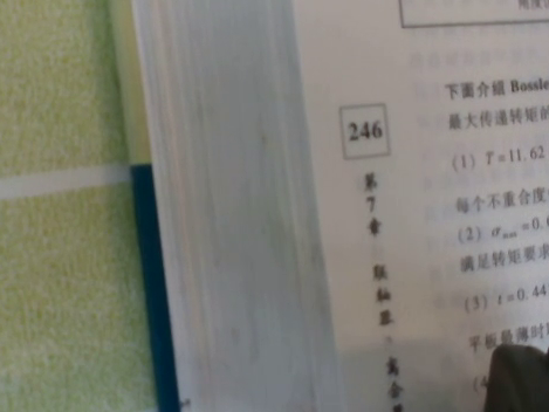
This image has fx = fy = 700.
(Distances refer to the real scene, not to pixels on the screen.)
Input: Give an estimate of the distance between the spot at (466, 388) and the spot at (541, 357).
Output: 2.5 centimetres
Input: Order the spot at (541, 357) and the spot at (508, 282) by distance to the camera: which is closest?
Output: the spot at (541, 357)
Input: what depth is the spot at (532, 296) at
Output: 13.2 centimetres
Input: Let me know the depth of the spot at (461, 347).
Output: 12.8 centimetres
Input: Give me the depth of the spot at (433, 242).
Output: 12.6 centimetres
